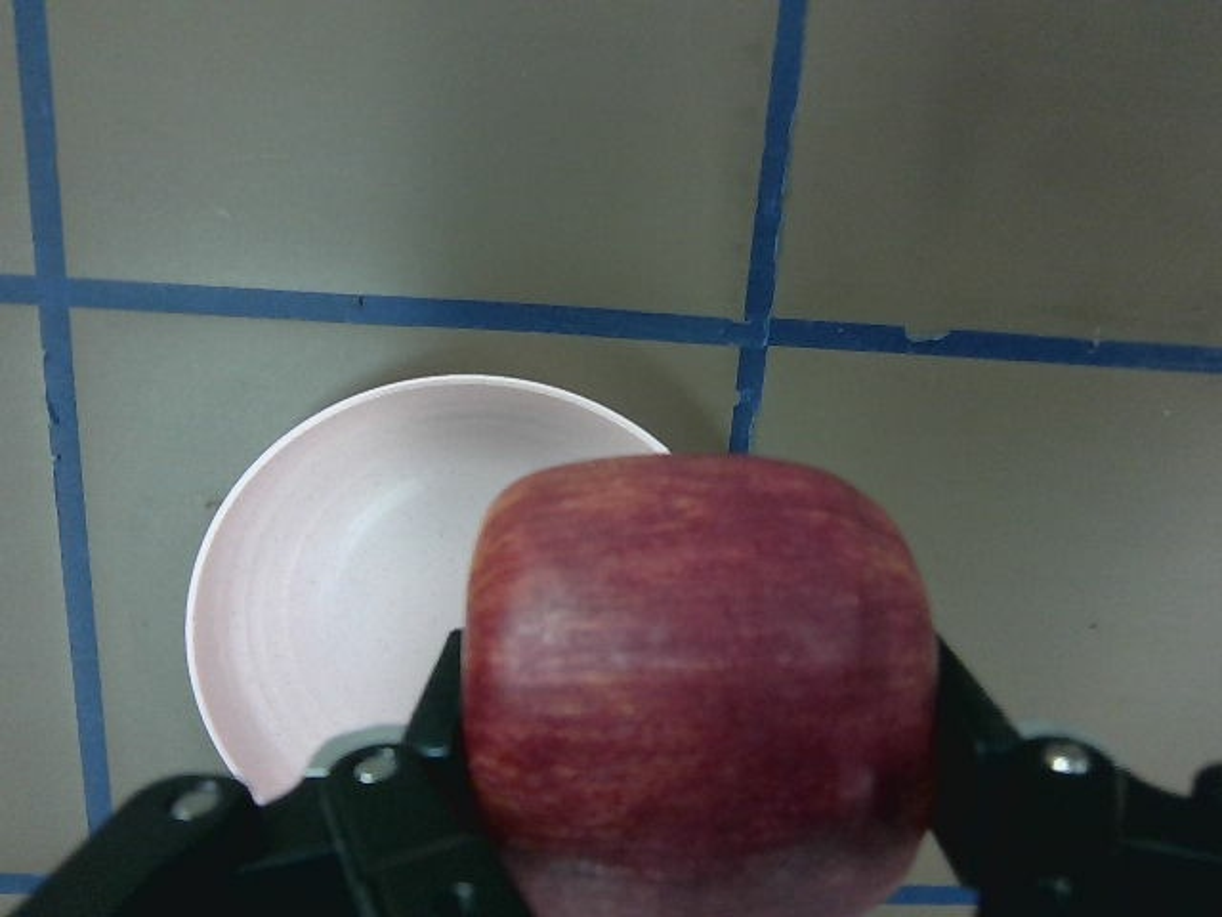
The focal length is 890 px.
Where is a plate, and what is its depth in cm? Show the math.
Position in the image: (329, 577)
Edge pixels: (206, 722), (530, 382)
Apparent size = √((530 - 206)² + (722 - 382)²) = 470 px
Actual size ≈ 16.8 cm
Depth = focal length · actual size / apparent size = 890 · 16.8 / 470 = 31.8 cm
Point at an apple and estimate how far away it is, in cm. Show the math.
Position in the image: (701, 644)
Edge pixels: (463, 686), (934, 686)
Apparent size = 934 - 463 = 471 px
Actual size ≈ 6.6 cm
Depth = focal length · actual size / apparent size = 890 · 6.6 / 471 = 12.5 cm
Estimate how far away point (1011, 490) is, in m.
0.34
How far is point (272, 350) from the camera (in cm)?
31.0
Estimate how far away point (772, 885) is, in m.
0.12
